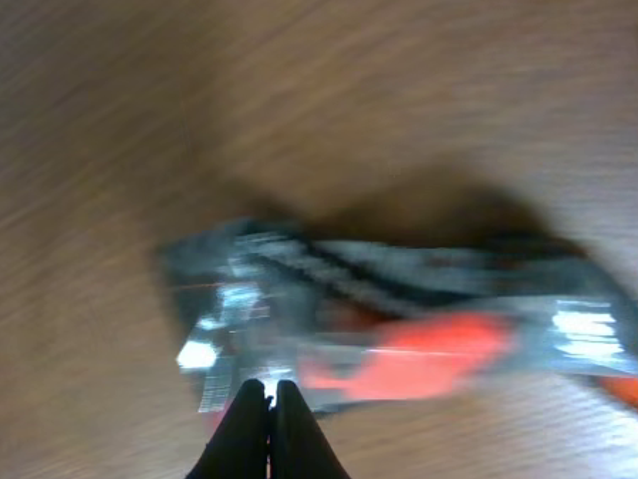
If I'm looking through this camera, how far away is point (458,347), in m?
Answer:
0.135 m
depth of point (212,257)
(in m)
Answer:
0.155 m
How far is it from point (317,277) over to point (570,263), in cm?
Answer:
7.1 cm
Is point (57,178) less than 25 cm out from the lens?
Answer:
yes
